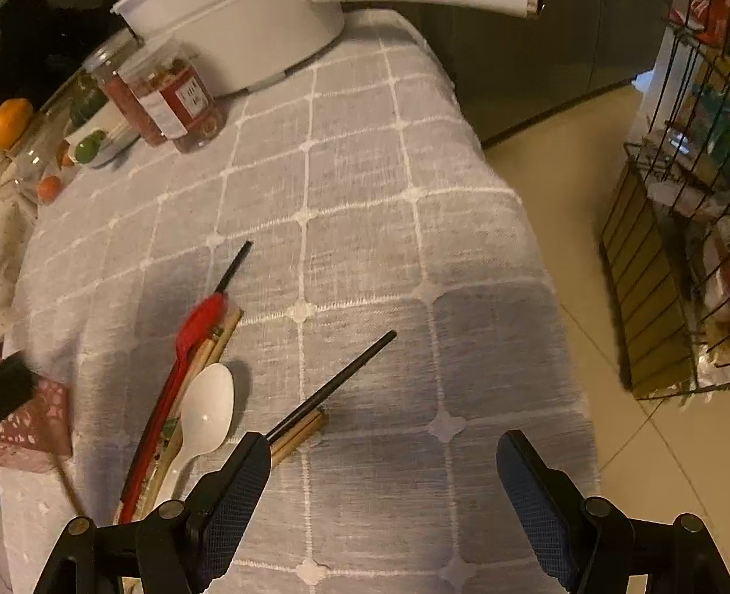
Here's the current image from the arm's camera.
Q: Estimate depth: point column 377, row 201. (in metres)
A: approx. 0.220 m
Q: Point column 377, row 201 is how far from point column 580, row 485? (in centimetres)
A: approx. 19.5 cm
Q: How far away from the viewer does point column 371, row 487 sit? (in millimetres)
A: approx. 150 mm
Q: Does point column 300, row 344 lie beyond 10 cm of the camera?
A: yes
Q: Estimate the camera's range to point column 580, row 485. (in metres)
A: approx. 0.126 m
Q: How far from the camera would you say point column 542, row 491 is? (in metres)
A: approx. 0.070 m
